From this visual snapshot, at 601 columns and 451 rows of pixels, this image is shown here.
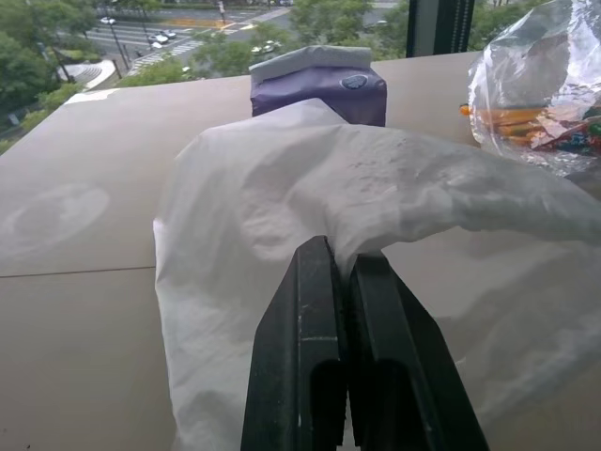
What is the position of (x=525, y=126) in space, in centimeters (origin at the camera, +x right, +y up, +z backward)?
(18.9, 8.4, -30.8)

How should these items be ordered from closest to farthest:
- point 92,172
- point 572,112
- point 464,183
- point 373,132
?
1. point 464,183
2. point 373,132
3. point 572,112
4. point 92,172

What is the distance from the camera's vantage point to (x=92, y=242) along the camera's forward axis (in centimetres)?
30.8

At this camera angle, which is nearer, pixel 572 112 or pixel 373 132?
pixel 373 132

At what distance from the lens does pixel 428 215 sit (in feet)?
0.257

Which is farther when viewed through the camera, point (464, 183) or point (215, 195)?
point (215, 195)

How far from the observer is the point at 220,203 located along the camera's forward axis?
0.510 ft

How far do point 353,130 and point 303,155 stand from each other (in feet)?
0.068

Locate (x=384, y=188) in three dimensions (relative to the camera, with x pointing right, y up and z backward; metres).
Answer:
(0.021, 0.010, -0.093)

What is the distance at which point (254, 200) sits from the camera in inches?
5.44

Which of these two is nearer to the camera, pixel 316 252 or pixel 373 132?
pixel 316 252

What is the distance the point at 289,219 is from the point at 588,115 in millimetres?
289

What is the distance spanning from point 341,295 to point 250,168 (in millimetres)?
85

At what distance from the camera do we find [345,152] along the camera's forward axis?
12.7 centimetres

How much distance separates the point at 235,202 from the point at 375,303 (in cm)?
8.9

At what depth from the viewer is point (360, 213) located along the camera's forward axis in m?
0.085

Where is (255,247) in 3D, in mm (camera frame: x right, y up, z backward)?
(-16, -7, -130)

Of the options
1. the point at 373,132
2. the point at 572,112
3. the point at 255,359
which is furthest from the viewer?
the point at 572,112

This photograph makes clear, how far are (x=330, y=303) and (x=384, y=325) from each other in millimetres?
10

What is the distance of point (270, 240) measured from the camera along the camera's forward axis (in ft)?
0.416

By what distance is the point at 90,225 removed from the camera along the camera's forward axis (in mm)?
329

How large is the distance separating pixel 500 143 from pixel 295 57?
193 mm

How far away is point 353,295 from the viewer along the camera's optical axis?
71 mm
